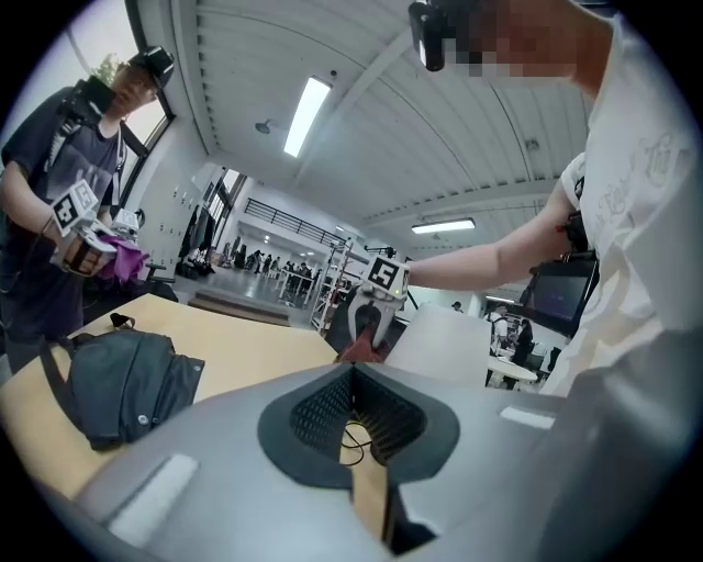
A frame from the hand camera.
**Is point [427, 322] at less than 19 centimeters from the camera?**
no

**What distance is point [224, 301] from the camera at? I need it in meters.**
2.552 meters

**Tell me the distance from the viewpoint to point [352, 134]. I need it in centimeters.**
169.5 centimeters

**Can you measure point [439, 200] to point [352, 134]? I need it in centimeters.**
168.4 centimeters

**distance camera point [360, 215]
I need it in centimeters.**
406.4 centimeters

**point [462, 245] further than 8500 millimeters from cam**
no

